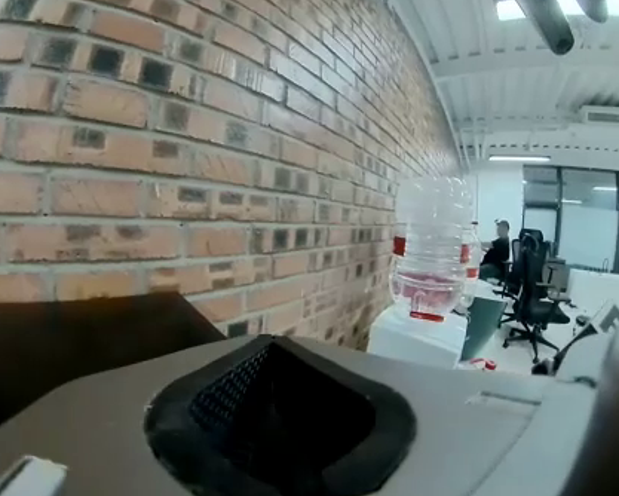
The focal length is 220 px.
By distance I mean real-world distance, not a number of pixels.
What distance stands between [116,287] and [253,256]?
237mm

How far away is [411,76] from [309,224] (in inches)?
52.71

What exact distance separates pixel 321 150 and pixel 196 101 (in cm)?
32.3

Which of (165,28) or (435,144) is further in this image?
(435,144)

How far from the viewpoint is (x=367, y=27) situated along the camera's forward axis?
652mm

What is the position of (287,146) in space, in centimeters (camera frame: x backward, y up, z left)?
(-42.7, 20.8, 4.1)

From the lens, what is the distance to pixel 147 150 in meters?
0.23

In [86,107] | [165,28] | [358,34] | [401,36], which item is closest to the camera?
[86,107]

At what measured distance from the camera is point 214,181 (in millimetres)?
320

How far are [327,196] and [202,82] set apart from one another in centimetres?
38.7

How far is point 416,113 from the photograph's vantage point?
1.20m

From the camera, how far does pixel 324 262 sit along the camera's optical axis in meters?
0.60

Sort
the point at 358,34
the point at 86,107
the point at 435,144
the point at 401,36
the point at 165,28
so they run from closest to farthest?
the point at 86,107 < the point at 165,28 < the point at 358,34 < the point at 401,36 < the point at 435,144

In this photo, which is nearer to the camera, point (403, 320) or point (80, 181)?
point (80, 181)

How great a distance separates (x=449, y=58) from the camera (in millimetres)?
1847

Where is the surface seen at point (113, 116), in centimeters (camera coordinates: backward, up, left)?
(-18.2, 16.2, 24.2)

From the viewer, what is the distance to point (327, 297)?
0.65 metres

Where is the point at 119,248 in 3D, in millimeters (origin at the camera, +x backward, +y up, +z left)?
(-228, -9, 245)

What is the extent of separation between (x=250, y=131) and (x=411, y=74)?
1385 millimetres

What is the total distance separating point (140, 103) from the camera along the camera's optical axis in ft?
0.67

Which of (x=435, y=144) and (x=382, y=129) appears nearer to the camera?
(x=382, y=129)

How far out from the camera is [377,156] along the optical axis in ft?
2.56

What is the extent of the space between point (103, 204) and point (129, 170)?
0.187 feet
